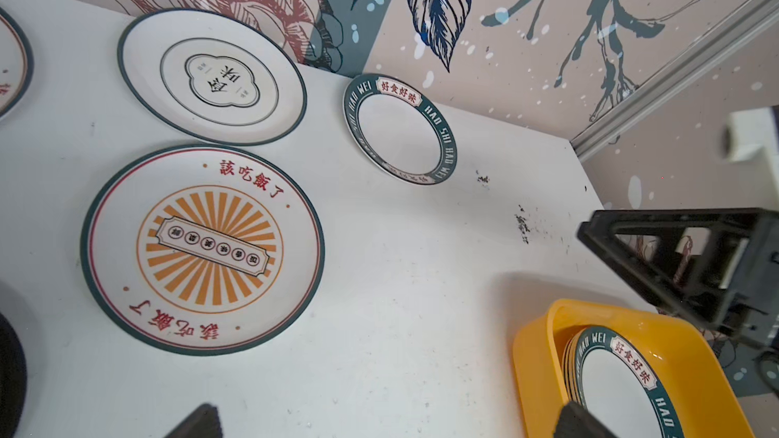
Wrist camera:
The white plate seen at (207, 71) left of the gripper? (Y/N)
Y
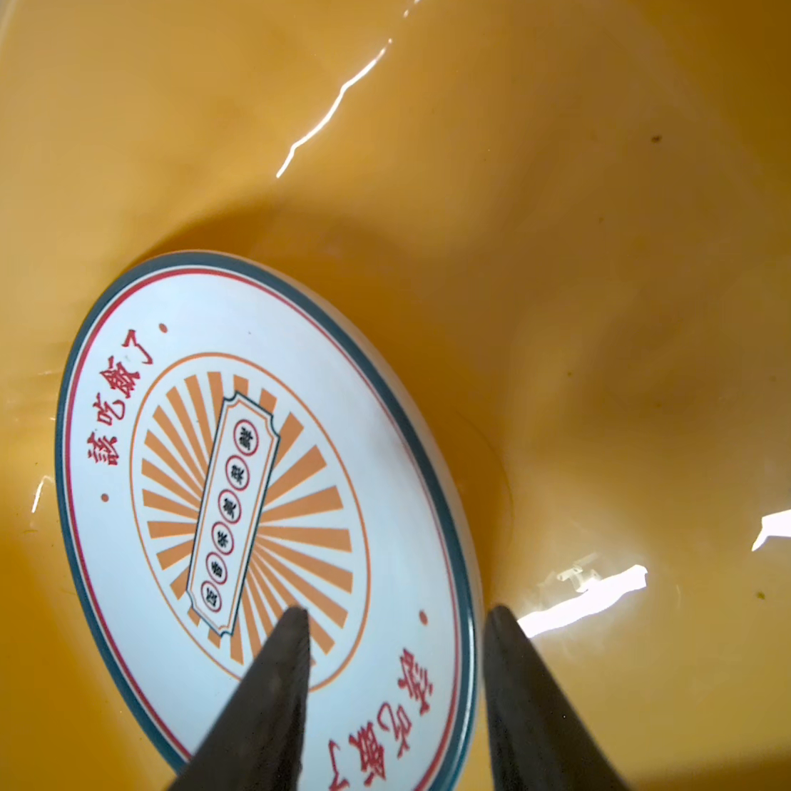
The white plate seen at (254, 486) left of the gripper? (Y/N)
Y
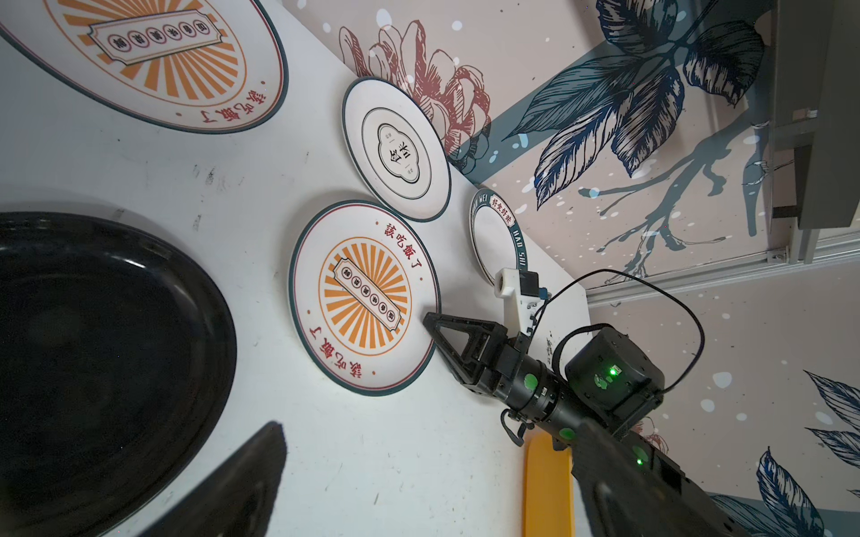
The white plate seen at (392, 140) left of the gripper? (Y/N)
Y
